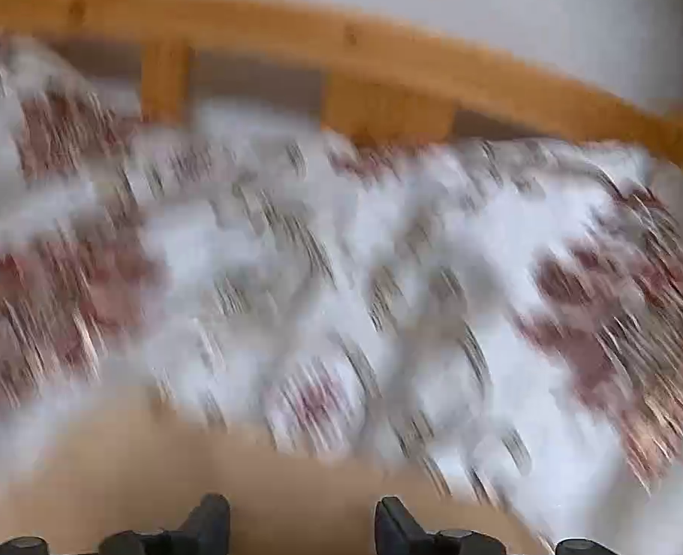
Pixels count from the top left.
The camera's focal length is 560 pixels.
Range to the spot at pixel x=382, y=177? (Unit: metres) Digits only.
0.446
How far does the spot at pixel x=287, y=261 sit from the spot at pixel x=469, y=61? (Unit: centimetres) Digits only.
26.1
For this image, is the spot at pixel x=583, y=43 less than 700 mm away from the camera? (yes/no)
Yes.
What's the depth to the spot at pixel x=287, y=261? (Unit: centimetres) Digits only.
37.7
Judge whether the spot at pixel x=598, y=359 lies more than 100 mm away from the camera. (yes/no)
Yes.
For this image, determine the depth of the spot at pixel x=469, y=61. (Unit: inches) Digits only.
18.8
